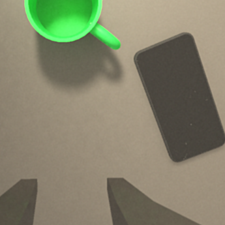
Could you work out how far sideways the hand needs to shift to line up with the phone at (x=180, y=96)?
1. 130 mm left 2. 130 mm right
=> 2
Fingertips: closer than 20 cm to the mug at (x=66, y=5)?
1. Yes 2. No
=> 2
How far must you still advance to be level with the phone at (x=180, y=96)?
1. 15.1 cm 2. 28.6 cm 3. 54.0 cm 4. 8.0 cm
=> 2
